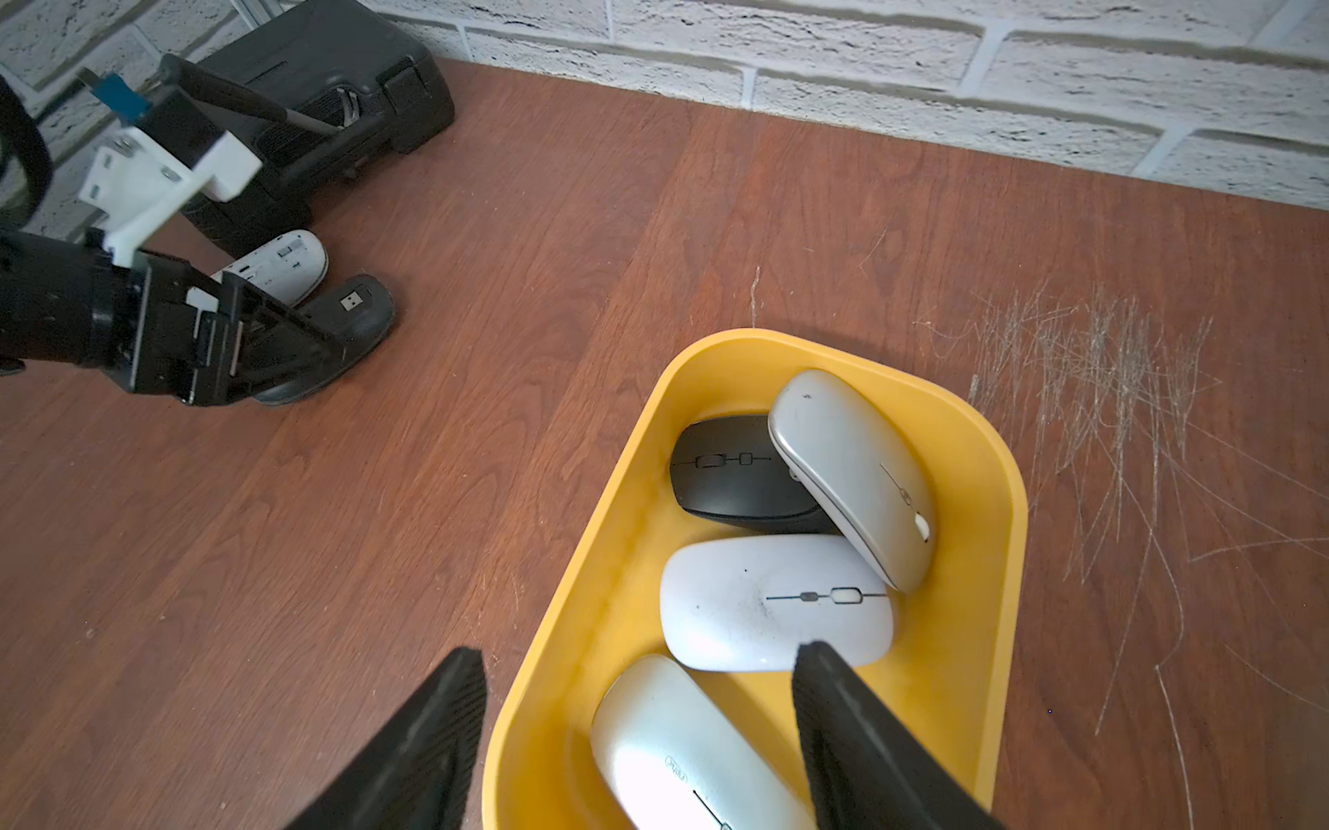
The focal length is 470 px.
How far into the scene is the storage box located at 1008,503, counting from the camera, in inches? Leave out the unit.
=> 8
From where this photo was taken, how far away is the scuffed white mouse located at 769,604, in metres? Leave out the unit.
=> 0.22
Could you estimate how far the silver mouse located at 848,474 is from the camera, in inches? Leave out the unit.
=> 8
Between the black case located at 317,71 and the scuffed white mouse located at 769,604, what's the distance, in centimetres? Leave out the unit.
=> 52
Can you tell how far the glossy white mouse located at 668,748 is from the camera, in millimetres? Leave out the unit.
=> 203
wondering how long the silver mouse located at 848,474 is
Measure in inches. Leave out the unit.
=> 4
